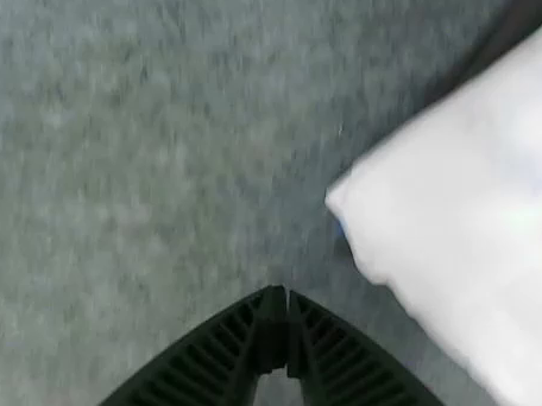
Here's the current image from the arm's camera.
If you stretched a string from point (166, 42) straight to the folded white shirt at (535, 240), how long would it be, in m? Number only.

0.194

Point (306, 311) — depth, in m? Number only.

0.127

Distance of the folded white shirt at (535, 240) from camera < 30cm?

Yes.

